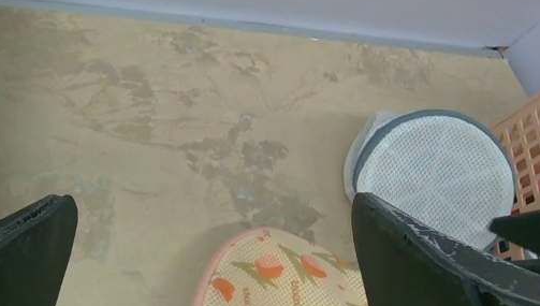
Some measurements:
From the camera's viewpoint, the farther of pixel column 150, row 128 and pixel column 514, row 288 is pixel column 150, row 128.
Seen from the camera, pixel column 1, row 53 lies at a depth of 46.1 cm.
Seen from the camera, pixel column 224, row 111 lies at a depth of 54.4 cm.
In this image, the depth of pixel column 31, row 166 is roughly 42.1 cm.
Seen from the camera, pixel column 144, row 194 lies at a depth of 45.5 cm.
